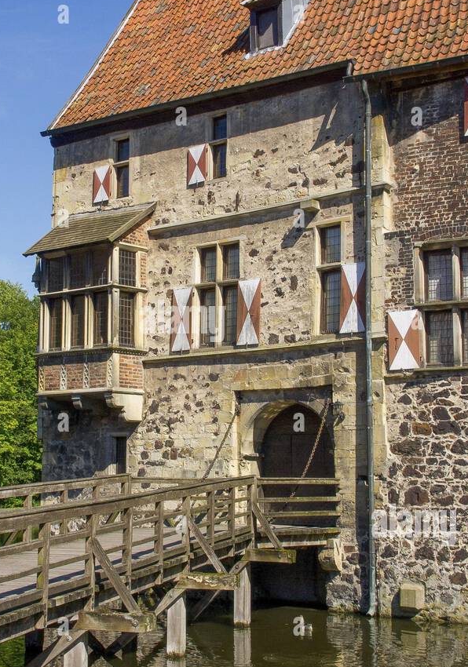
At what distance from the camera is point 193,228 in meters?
19.7

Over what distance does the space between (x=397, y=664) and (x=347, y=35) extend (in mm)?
10748

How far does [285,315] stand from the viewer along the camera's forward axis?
18271 millimetres

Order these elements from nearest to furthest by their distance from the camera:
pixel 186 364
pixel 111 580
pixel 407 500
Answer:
pixel 111 580
pixel 407 500
pixel 186 364

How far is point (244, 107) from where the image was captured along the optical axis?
755 inches

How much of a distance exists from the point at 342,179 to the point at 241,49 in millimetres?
4097

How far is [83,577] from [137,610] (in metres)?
0.73

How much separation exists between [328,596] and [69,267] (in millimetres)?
8064

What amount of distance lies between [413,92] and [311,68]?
191 centimetres

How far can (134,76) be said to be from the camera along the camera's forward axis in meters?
21.6

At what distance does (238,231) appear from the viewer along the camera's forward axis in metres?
19.1

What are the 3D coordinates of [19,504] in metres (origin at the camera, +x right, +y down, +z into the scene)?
(-9.00, 7.19, 42.06)

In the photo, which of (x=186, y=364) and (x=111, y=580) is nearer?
(x=111, y=580)

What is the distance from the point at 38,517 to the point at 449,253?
8675 millimetres

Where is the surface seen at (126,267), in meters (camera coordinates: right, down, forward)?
(-2.09, -1.28, 19.75)

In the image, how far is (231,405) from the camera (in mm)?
18886

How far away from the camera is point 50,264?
20332mm

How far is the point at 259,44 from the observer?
19.6 meters

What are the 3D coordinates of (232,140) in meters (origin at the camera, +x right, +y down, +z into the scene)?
(-0.03, -3.65, 19.27)

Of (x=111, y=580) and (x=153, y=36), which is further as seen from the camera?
(x=153, y=36)

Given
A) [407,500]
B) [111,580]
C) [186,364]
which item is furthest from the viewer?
[186,364]

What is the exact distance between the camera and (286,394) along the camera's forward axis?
18253 mm

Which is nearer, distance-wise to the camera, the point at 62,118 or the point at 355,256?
the point at 355,256
